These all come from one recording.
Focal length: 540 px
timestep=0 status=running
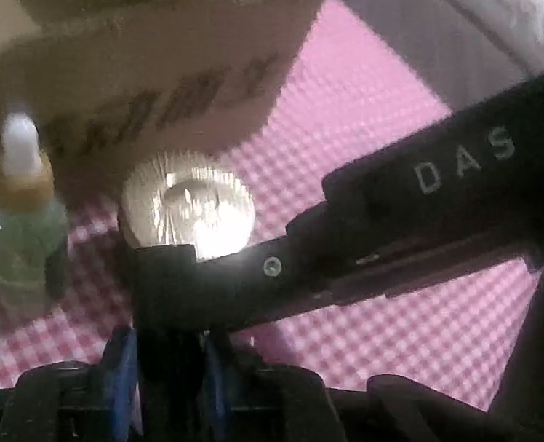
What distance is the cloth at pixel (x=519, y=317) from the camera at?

301 mm

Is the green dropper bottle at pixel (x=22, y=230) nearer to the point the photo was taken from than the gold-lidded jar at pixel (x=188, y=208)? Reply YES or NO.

YES

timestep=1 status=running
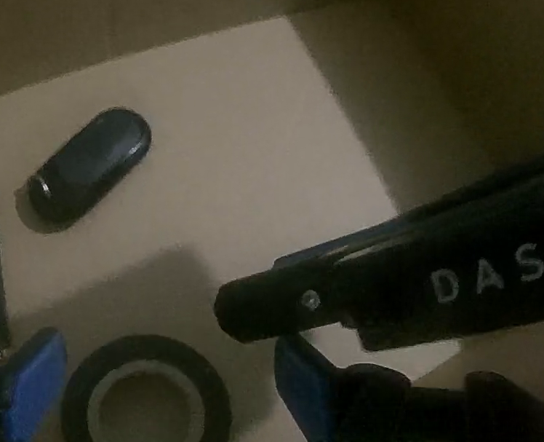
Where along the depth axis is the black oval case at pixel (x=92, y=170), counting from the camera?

218 mm

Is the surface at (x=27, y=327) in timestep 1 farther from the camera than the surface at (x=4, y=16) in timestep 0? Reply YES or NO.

NO

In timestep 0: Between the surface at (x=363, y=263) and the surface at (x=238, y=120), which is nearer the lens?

the surface at (x=363, y=263)

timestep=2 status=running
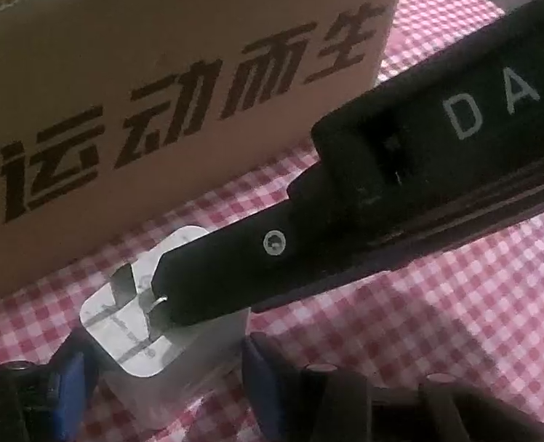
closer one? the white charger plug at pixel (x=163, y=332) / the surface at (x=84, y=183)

the white charger plug at pixel (x=163, y=332)

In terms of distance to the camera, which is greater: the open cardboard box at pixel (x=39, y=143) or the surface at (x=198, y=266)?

the open cardboard box at pixel (x=39, y=143)

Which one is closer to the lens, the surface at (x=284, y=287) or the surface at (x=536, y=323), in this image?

the surface at (x=284, y=287)

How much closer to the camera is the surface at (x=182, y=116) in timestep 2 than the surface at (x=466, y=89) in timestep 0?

476 mm

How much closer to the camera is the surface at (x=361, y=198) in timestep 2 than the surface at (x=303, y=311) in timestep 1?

58 mm

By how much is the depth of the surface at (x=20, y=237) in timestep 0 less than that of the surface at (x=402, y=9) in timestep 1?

138 mm

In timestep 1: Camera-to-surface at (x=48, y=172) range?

212 mm

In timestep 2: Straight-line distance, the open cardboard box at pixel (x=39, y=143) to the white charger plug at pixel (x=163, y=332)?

63 mm

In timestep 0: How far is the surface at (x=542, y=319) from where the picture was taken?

305 mm

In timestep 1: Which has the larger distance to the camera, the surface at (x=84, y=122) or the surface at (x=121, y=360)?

the surface at (x=84, y=122)

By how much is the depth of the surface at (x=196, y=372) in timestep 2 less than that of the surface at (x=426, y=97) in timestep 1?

170 mm

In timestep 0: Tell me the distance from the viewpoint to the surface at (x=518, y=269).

324 mm

